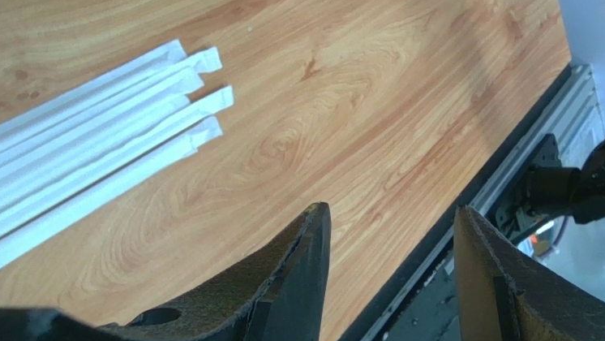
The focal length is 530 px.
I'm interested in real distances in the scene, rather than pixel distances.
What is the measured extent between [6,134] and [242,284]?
0.796 feet

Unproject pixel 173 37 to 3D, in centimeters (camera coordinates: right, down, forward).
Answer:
(-7.9, -8.4, 34.5)

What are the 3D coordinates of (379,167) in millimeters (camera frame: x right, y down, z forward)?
(71, -3, 474)

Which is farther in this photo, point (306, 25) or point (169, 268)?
point (306, 25)

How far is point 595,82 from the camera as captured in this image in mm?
826

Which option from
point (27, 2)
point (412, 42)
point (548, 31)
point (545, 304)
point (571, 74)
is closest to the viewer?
point (545, 304)

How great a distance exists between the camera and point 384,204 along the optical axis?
18.83 inches

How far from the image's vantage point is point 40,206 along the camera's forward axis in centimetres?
29.8

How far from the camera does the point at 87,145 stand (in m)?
0.31

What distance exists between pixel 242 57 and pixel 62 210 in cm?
15.0

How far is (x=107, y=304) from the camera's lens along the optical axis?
324 mm

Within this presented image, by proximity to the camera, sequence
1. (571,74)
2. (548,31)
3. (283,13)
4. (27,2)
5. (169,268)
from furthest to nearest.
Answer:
1. (571,74)
2. (548,31)
3. (283,13)
4. (169,268)
5. (27,2)

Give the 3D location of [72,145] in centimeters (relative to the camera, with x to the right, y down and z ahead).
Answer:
(-12.1, -1.4, 30.6)

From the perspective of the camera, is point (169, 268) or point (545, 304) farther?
point (169, 268)

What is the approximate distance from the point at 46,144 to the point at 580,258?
0.77m

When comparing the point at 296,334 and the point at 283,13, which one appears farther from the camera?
the point at 283,13

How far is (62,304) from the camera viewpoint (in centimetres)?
31.0

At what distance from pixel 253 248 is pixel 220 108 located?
3.99 inches

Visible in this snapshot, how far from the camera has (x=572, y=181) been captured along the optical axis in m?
0.59

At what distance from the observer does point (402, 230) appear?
49.7cm

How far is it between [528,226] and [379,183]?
28.6 cm

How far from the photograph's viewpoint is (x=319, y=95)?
0.42 meters

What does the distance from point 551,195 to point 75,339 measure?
65.3 centimetres
